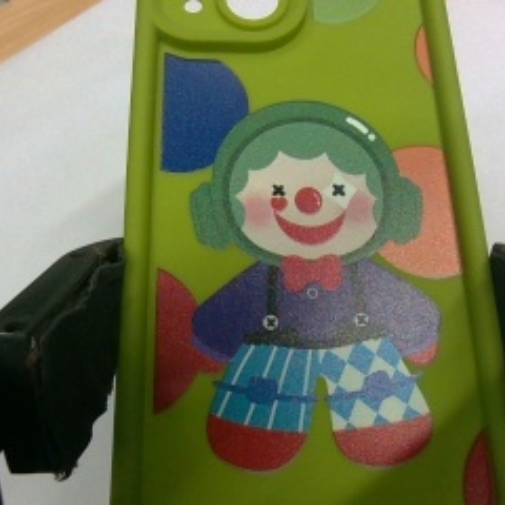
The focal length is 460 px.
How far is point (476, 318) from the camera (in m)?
0.083
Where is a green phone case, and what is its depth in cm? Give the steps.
Position in the image: (314, 386)
Endpoints: (127, 252), (485, 252)
Size in the image = 485 - 127 = 358 px
True size ≈ 6.7 cm
Distance = focal length · true size / size in the image = 460 · 6.7 / 358 = 8.6 cm
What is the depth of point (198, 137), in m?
0.091
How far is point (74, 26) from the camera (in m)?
0.299
